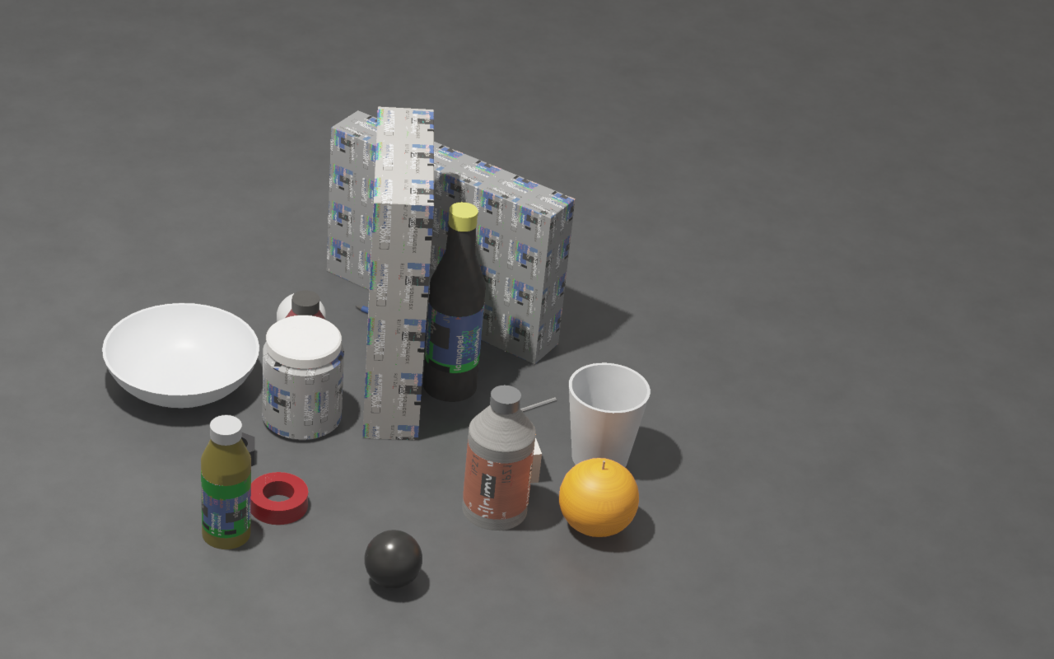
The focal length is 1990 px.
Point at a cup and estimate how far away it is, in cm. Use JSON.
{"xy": [605, 411], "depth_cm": 204.6}
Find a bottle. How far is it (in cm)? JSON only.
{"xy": [226, 486], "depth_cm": 192.2}
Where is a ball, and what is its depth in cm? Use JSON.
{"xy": [393, 558], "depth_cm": 190.9}
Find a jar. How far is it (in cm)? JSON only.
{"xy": [302, 377], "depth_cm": 206.1}
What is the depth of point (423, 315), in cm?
203.6
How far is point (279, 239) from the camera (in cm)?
242.4
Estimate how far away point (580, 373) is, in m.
2.102
